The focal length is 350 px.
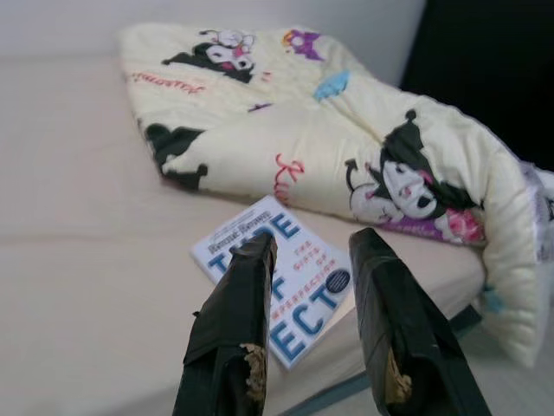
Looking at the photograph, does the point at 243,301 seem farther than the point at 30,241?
No

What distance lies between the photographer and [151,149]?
591mm

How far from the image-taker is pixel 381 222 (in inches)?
20.66

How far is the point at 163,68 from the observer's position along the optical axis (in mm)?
773

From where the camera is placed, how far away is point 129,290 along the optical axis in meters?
0.43

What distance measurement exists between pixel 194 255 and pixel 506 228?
0.42 m

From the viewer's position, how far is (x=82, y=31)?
855 millimetres

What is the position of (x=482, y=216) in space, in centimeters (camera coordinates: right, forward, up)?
(29.4, 50.5, -2.0)

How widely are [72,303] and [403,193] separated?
1.461 feet

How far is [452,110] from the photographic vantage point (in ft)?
1.80

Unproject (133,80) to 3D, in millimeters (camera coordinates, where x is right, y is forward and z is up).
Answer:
(-299, 739, 255)

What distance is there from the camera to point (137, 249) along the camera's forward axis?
47.5cm

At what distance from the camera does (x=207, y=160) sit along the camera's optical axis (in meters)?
0.51

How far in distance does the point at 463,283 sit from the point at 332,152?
0.27 m

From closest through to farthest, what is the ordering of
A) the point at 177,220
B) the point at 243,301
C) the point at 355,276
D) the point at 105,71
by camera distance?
1. the point at 243,301
2. the point at 355,276
3. the point at 177,220
4. the point at 105,71

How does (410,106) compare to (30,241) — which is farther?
(410,106)

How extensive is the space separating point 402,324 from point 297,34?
959 mm

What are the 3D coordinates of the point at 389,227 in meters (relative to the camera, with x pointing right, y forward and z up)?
(0.169, 0.534, -0.038)

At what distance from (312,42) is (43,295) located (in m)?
0.80

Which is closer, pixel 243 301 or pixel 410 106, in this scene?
pixel 243 301

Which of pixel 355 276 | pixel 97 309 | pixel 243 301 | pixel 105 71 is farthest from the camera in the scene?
pixel 105 71

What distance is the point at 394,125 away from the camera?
55.6 cm

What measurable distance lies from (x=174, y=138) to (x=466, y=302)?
1.724ft
